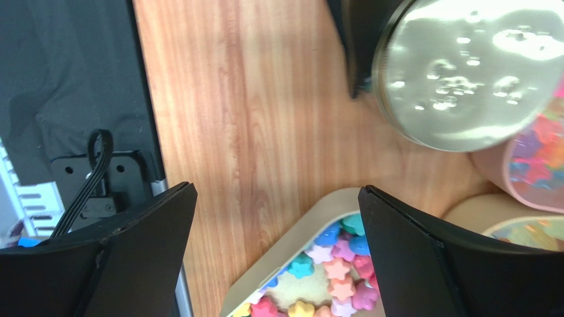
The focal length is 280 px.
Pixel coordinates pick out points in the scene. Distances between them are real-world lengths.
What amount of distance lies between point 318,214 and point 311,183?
0.093 feet

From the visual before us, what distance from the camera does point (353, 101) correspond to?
0.203 metres

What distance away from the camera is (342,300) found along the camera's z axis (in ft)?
0.790

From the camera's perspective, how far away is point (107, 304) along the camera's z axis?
0.075 meters

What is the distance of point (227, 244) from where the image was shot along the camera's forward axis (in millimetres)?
248

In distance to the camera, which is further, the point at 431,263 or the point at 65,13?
the point at 65,13

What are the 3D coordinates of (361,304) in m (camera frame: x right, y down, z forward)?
(0.069, 0.124, 0.237)

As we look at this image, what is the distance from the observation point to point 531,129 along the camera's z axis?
0.189 meters

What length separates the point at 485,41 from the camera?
0.124 meters

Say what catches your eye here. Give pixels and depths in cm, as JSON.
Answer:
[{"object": "black mat", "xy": [66, 79], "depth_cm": 19.9}]

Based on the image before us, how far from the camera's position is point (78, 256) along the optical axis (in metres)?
0.064

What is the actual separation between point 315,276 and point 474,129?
0.173 m

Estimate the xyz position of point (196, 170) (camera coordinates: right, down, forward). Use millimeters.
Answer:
(-65, 10, 225)

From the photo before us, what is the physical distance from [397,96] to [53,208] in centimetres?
27.2

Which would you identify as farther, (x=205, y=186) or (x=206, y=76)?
(x=205, y=186)

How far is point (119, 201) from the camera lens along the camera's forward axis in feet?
0.754

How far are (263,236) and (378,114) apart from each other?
136 millimetres

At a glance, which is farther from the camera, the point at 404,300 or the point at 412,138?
the point at 412,138
